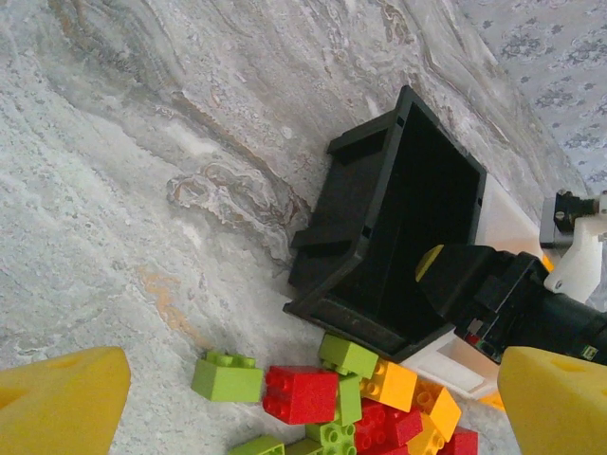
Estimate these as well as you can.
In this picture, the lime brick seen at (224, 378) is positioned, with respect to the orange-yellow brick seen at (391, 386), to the left.
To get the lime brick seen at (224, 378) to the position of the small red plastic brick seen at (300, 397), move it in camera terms 4 centimeters to the right, 2 centimeters down and 3 centimeters forward.
